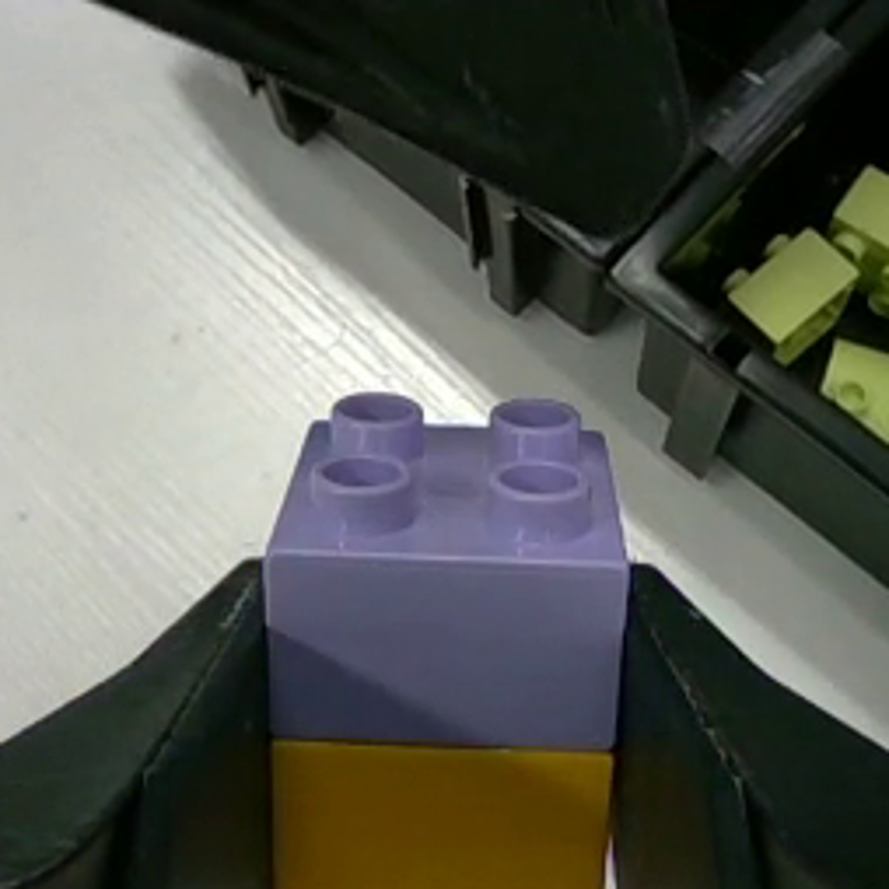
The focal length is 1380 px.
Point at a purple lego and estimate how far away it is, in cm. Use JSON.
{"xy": [442, 558], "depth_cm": 11.8}
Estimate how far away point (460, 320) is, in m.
0.406
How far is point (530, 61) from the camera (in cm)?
11.2
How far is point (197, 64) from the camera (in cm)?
44.4
